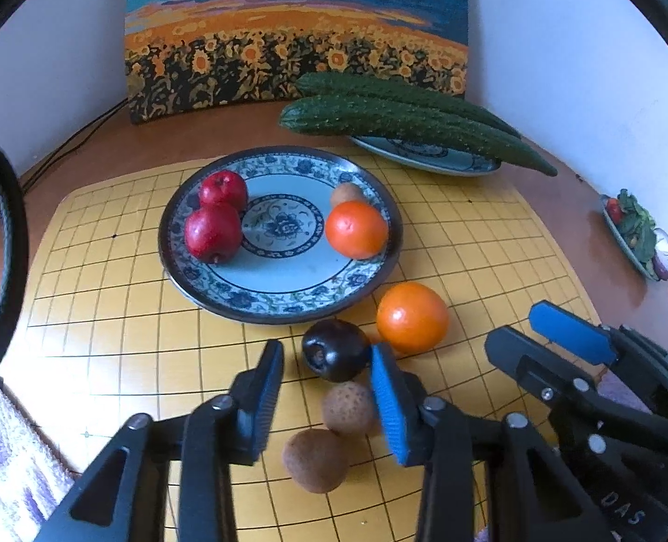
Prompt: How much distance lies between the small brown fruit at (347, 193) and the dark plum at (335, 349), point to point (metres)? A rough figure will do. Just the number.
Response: 0.10

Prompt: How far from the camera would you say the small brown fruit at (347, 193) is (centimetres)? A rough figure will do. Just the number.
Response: 17

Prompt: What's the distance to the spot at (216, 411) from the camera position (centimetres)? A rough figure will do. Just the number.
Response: 7

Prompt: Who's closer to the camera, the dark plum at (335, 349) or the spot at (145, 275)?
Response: dark plum at (335, 349)

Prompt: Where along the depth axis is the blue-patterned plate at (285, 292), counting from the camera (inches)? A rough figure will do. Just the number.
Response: 6

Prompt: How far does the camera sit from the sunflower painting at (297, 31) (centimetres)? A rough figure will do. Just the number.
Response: 26

